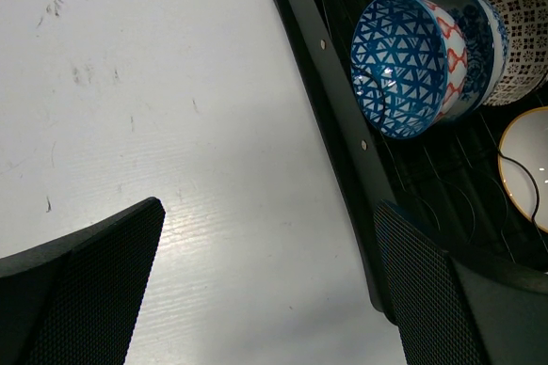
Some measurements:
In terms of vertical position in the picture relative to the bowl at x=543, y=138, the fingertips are further down.
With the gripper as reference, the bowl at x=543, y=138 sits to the right.
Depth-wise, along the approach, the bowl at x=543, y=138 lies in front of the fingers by 139 millimeters.
